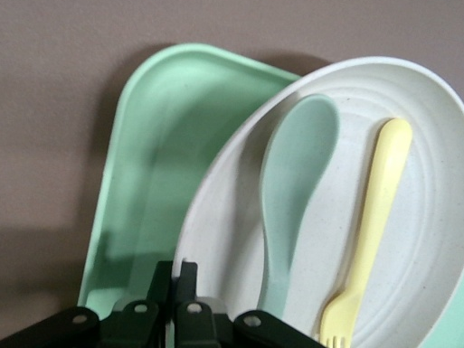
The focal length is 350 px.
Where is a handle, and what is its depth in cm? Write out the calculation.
Pixel: (391, 153)
Opposite edges: (353, 290), (400, 118)
Apparent span = sqrt((400 - 353)**2 + (290 - 118)**2) = 178 px
Actual span ~ 9.6 cm
Depth = focal length * actual span / apparent span = 350 * 9.6 / 178 = 18.9 cm
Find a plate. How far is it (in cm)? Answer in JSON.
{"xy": [429, 234], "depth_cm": 19.8}
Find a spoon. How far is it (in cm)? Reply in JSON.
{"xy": [305, 137], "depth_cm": 14.8}
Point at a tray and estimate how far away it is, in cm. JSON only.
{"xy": [186, 100], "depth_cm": 15.6}
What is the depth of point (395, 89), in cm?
15.8
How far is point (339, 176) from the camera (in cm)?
17.5
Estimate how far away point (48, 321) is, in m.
0.112
